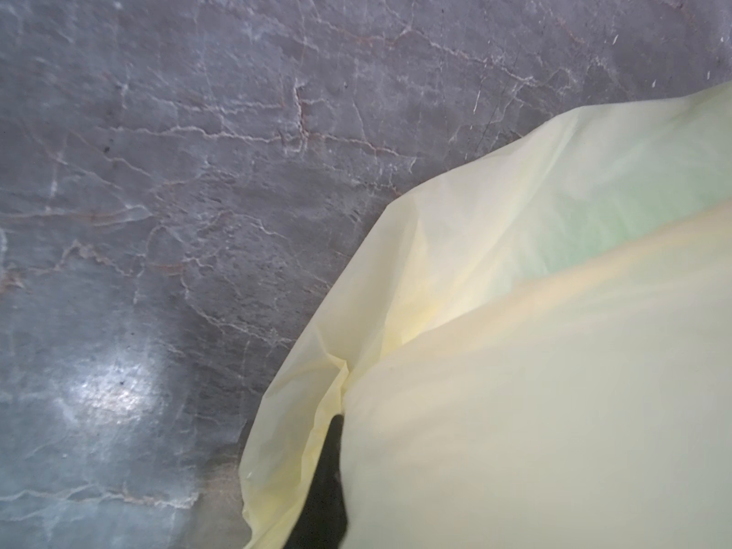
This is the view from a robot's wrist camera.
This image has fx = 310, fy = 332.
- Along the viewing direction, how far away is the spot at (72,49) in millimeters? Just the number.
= 74
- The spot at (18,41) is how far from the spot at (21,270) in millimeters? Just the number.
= 54
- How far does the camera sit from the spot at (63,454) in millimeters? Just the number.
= 85
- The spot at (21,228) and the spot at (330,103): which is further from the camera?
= spot at (330,103)
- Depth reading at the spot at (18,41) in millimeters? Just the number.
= 70
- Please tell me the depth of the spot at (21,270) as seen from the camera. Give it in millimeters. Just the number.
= 76
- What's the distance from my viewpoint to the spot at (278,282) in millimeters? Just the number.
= 104
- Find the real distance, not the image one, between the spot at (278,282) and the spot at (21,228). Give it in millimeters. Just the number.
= 68
